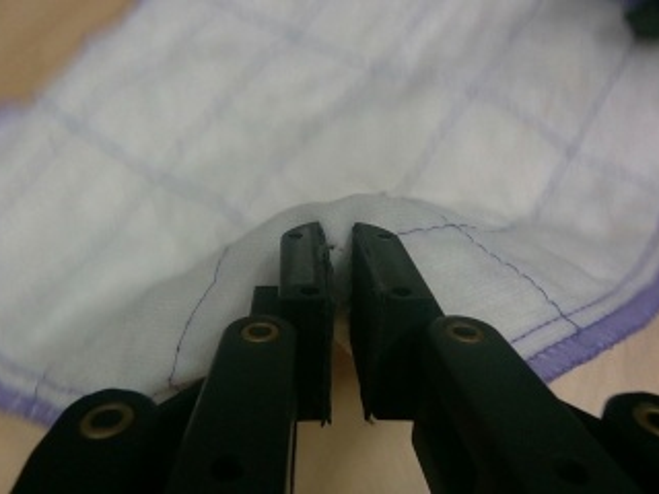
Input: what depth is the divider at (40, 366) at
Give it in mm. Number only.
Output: not in this picture
